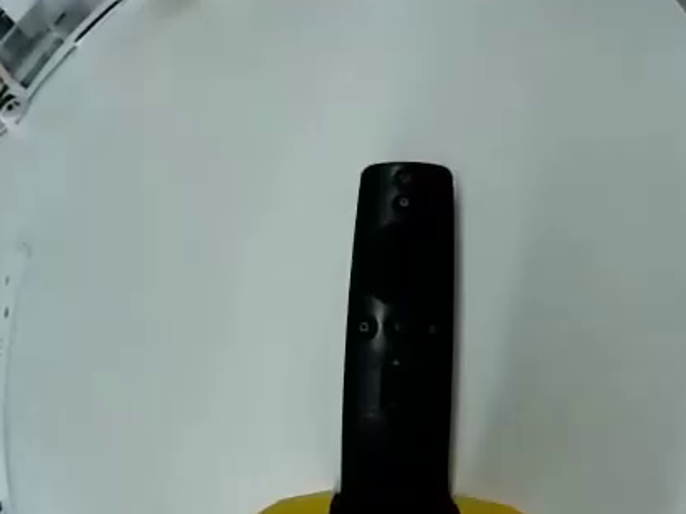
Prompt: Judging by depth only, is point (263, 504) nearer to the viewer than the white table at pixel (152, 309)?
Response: Yes.

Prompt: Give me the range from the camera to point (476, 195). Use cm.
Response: 13.9cm.

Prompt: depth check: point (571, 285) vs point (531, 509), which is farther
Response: Point (571, 285).

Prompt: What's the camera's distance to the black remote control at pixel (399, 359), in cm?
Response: 10.7cm.

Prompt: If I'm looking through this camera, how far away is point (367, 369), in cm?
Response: 10.8cm.

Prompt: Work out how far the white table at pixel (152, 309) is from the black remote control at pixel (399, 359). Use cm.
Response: 12.4cm.

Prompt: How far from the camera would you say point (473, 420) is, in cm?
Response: 10.9cm.

